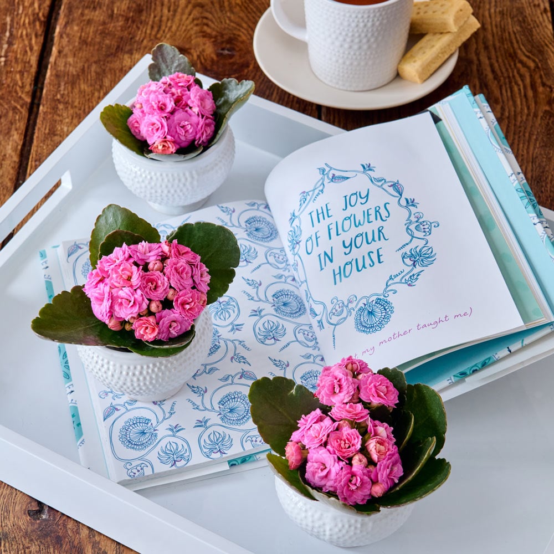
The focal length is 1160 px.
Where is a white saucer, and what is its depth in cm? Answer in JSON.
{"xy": [310, 88], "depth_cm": 91.7}
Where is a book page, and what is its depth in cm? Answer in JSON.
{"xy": [387, 246], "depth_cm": 75.2}
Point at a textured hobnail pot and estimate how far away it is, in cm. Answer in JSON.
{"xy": [338, 518], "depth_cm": 64.0}
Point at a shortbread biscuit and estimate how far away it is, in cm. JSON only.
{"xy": [434, 51], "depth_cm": 90.9}
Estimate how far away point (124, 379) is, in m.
0.69
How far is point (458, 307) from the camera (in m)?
0.71
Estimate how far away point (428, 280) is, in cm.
72.8
